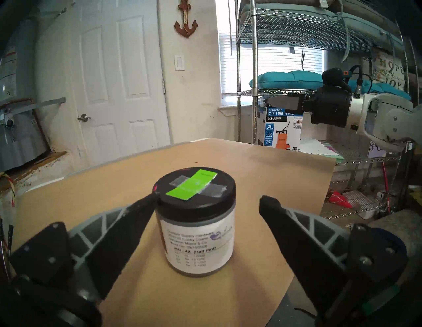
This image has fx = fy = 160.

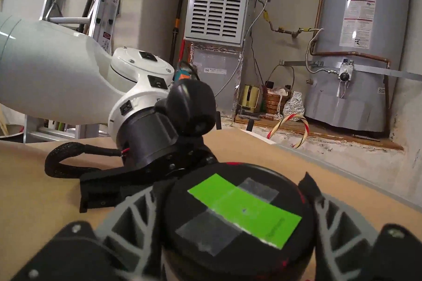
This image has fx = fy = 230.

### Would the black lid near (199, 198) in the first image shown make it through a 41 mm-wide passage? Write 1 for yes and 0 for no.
0

